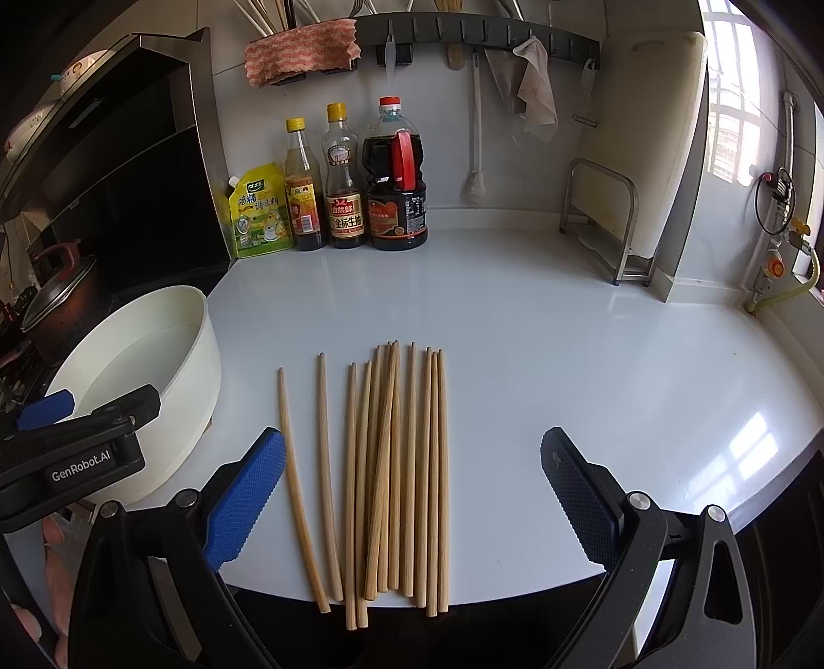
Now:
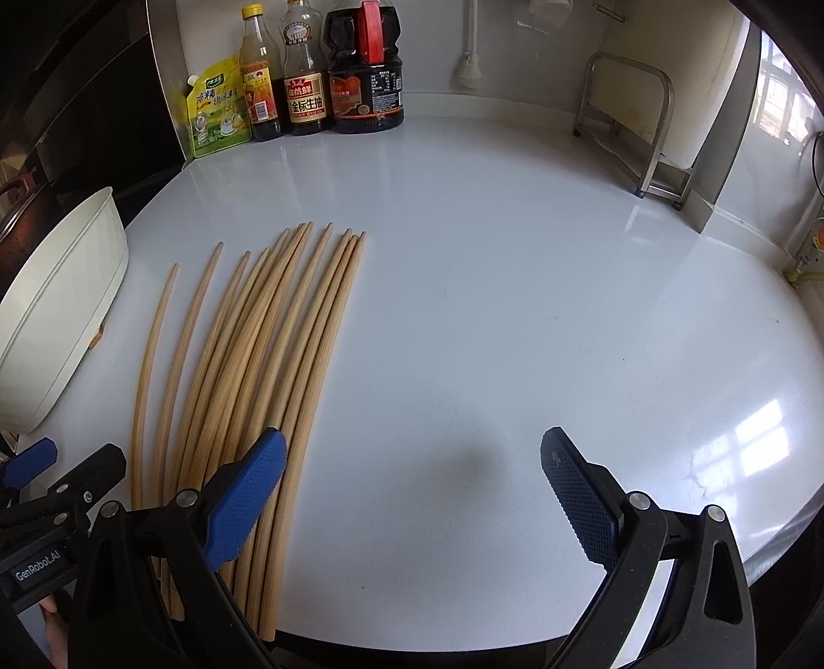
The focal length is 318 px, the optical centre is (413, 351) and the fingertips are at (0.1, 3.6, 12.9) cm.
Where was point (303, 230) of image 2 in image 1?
[394, 347]
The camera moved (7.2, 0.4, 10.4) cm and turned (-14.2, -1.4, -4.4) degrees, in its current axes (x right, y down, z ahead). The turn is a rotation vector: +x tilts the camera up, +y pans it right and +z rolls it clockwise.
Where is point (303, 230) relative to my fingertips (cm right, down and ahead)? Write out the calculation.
Match in image 1: (394, 347)
Lens distortion: too large to triangulate
Depth by eye ≈ 20.7 cm
Right of the camera ≈ -8.0 cm
Down from the camera ≈ -8.7 cm
Offset = (right, down, depth) − fingertips = (-8.0, -8.7, 20.7) − (0.1, 3.6, 12.9) = (-8.1, -12.3, 7.8) cm
Between the fingers? no
